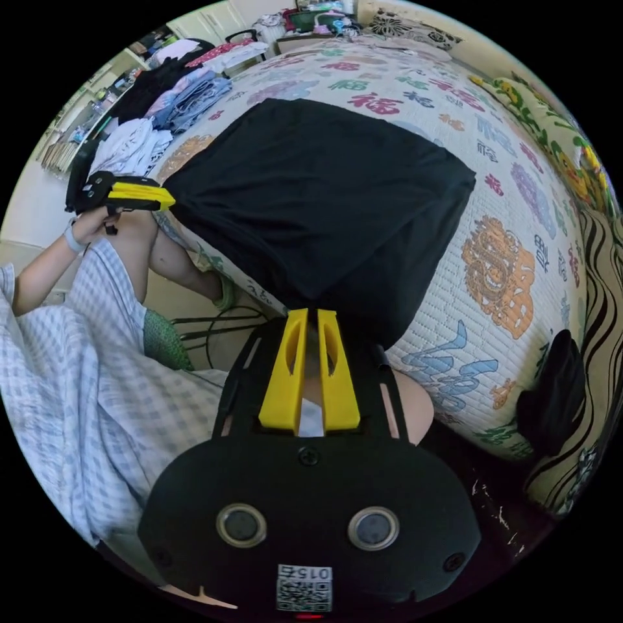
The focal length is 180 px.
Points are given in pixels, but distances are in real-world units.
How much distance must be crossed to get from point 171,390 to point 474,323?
35.4cm

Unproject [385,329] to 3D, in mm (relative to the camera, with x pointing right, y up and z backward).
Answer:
(82, -14, -192)

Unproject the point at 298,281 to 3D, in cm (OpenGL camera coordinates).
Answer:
(-1.5, 4.0, -20.8)

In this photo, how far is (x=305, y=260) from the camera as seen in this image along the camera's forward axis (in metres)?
0.205

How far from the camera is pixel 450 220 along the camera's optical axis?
170 mm

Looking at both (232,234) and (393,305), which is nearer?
(393,305)

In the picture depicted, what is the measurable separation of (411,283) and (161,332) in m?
0.378

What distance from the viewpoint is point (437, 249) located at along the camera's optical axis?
173 mm

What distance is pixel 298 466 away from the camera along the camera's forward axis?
0.042 metres

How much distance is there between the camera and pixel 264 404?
0.206ft

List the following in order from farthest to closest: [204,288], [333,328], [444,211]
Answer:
[204,288]
[444,211]
[333,328]

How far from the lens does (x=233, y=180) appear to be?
21.3 centimetres

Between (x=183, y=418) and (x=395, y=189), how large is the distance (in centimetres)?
33.2

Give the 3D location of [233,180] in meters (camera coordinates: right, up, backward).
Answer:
(-0.117, 0.204, -0.213)

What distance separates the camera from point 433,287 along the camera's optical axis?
0.594 feet

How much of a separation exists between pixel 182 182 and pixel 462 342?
509 millimetres

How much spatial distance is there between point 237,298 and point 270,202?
567 millimetres

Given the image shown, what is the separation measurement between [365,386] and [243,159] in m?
0.331

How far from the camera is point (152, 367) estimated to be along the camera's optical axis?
0.533ft

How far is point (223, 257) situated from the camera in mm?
254

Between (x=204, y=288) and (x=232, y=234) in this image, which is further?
(x=204, y=288)

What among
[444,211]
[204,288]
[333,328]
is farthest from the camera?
[204,288]
